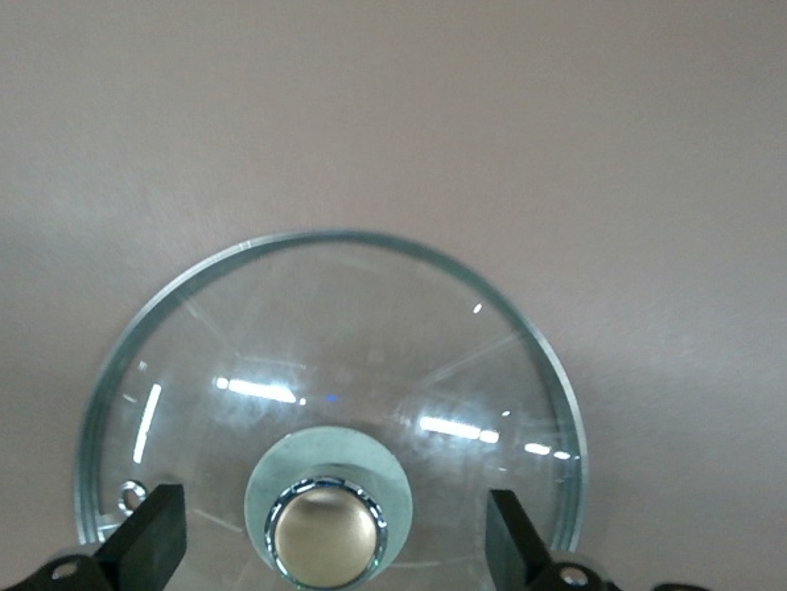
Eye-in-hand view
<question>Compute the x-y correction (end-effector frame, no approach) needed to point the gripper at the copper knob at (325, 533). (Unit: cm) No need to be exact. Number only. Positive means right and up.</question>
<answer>(0, -1)</answer>
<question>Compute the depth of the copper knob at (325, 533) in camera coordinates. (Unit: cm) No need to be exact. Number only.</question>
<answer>18</answer>
